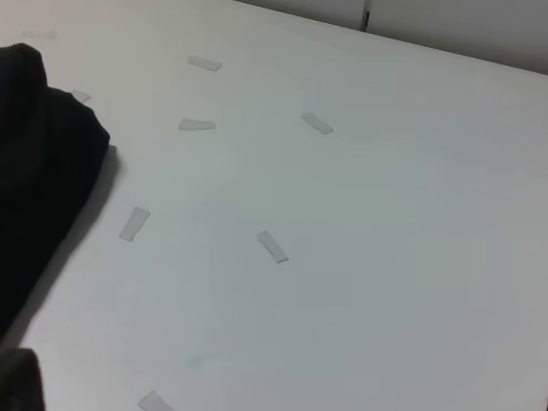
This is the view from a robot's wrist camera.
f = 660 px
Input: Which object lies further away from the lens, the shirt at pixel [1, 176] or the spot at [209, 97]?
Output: The more distant is the spot at [209, 97].
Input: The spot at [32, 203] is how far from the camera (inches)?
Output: It's about 16.4 in away.
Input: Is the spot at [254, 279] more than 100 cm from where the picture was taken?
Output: no
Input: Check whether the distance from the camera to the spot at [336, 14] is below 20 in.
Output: no
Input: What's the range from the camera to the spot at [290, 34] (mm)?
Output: Its depth is about 645 mm.
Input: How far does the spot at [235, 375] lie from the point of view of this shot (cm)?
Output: Maybe 38.0 cm.
